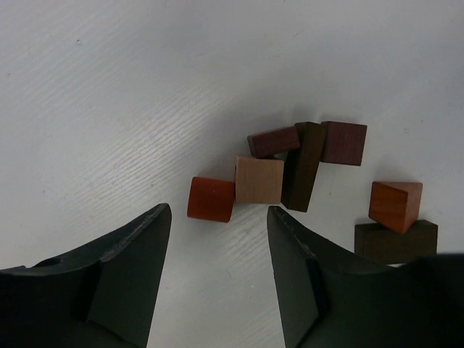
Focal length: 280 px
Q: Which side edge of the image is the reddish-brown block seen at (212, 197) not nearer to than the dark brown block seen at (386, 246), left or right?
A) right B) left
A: A
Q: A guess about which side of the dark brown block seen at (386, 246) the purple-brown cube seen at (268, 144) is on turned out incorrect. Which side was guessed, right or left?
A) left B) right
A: B
